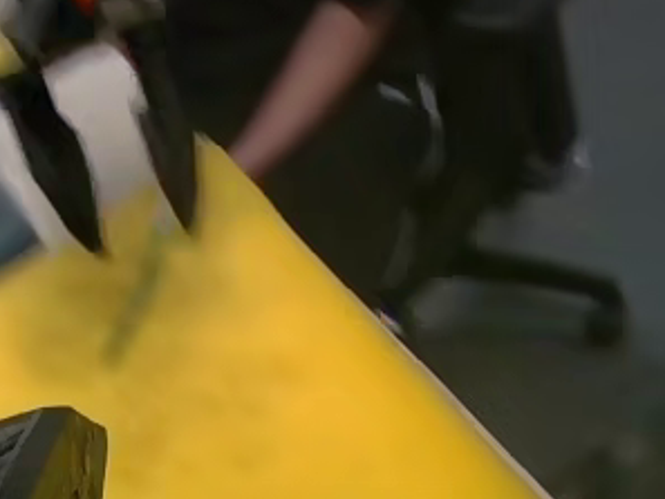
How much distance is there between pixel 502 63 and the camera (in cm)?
86.1

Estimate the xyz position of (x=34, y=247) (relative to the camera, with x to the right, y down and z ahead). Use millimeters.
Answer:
(-135, -1, 398)

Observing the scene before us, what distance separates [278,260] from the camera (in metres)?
0.32

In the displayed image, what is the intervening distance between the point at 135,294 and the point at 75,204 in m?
0.04

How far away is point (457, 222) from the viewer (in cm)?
92.4

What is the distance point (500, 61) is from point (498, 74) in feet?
0.05

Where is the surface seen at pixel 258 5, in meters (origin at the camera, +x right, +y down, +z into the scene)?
(-0.066, -0.210, 0.797)

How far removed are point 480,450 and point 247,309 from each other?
0.344 ft

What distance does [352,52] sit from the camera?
86.8cm

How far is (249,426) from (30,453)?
0.19 m

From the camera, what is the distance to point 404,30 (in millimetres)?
921

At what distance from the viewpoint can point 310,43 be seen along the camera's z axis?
859 mm

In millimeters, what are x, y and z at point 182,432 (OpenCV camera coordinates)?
(-47, 57, 269)

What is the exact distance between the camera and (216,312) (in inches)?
12.14

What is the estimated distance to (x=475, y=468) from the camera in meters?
0.23

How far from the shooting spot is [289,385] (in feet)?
0.89
